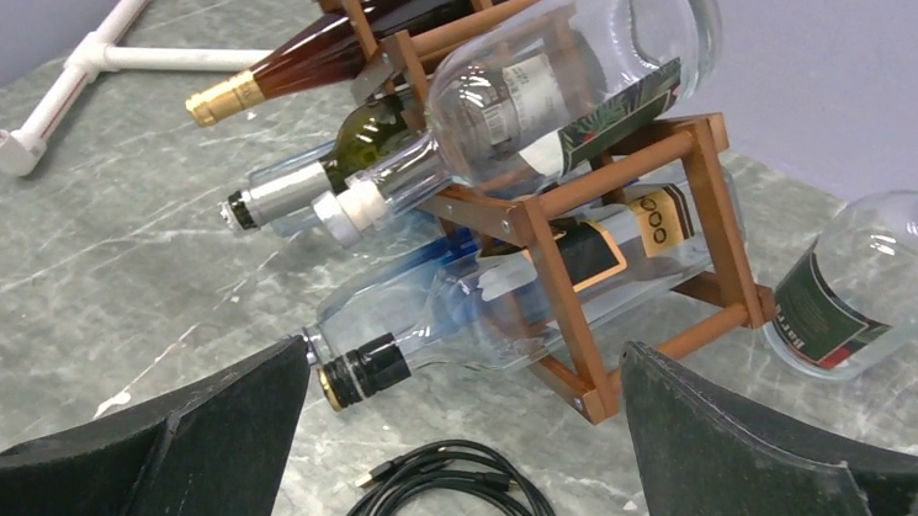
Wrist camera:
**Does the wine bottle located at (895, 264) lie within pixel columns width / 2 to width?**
yes

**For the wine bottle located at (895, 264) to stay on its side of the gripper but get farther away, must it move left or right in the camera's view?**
right

